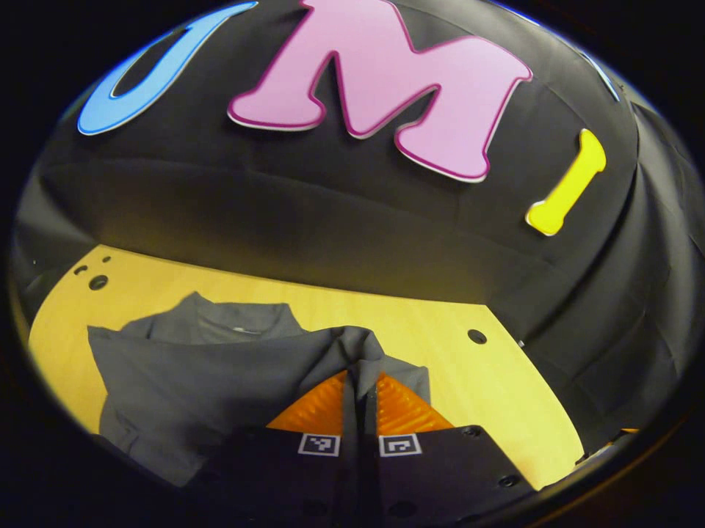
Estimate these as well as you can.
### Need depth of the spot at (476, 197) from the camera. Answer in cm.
It's roughly 30.2 centimetres from the lens.

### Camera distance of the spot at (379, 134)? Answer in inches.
It's 9.3 inches away.

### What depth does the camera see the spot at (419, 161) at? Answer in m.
It's 0.260 metres away.

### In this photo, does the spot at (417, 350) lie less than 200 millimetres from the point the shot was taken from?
Nope

